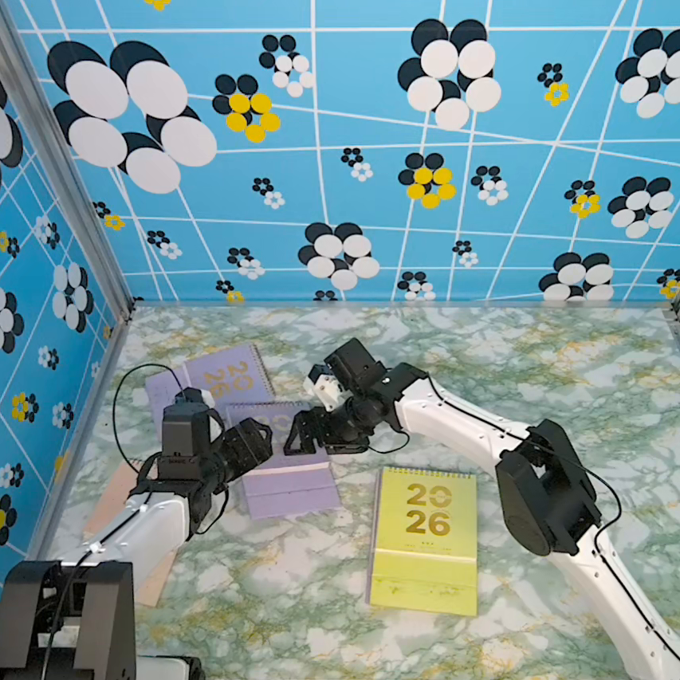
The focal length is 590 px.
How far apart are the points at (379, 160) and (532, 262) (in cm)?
38.9
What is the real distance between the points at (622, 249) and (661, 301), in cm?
18.3
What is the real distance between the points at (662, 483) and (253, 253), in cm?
84.9
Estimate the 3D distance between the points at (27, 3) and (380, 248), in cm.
67.2
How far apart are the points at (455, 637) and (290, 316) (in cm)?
67.3
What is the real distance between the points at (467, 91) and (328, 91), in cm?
22.0
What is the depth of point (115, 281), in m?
1.209
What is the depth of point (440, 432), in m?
0.722
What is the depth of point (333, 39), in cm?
86.6
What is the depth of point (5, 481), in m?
0.888
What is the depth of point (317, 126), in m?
0.976
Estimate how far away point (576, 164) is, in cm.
102.8
